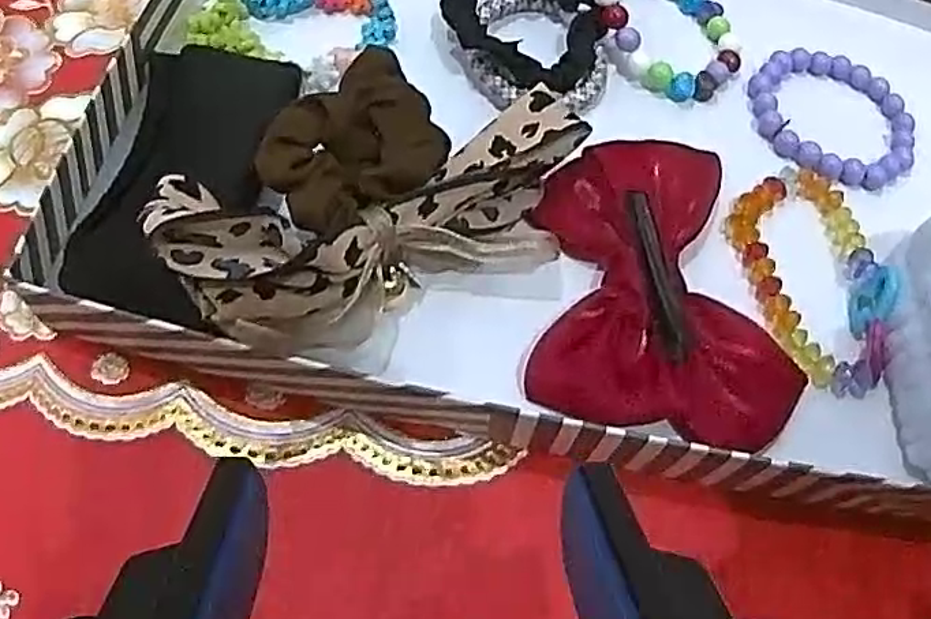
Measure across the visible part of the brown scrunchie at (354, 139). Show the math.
True span ≈ 3.9 cm
Edges: (309, 95), (387, 204)
Apparent span = √((387 - 309)² + (204 - 95)²) = 134 px
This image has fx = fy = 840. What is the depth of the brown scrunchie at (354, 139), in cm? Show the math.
Depth = focal length · true span / apparent span = 840 · 3.9 / 134 = 24.4 cm
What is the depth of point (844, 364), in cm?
23.6
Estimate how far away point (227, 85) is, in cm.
26.8
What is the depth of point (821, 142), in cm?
28.5
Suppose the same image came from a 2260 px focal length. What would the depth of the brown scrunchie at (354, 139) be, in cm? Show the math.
Depth = focal length · true span / apparent span = 2260 · 3.9 / 134 = 65.8 cm
